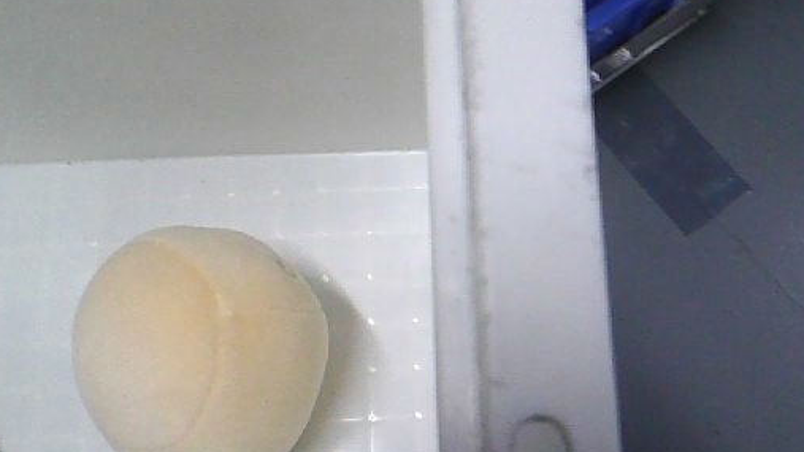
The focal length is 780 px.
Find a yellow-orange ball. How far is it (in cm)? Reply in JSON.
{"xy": [199, 357], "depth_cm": 23.5}
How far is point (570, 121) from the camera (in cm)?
8.8
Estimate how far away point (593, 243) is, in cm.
8.5
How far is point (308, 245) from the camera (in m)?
0.31
